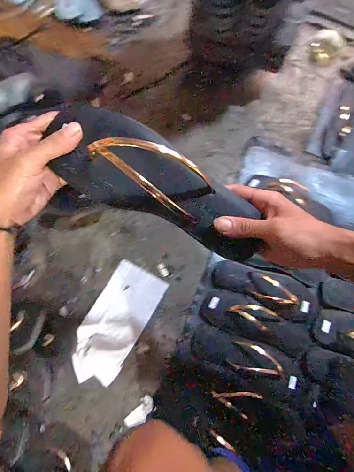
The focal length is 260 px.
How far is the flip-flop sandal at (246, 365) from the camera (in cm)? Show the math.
Endpoints: (192, 346), (300, 382)
Physical span ≈ 24.4 cm
Span in pixels = √((300 − 192)² + (382 − 346)²) = 114 px
Distance = focal length × physical span ÷ span in pixels = 260 × 24.4 ÷ 114 = 55.6 cm
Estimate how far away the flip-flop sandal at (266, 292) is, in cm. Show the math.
Endpoints: (214, 266), (317, 312)
Physical span ≈ 25.5 cm
Span in pixels = √((317 − 214)² + (312 − 266)²) = 113 px
Distance = focal length × physical span ÷ span in pixels = 260 × 25.5 ÷ 113 = 58.7 cm
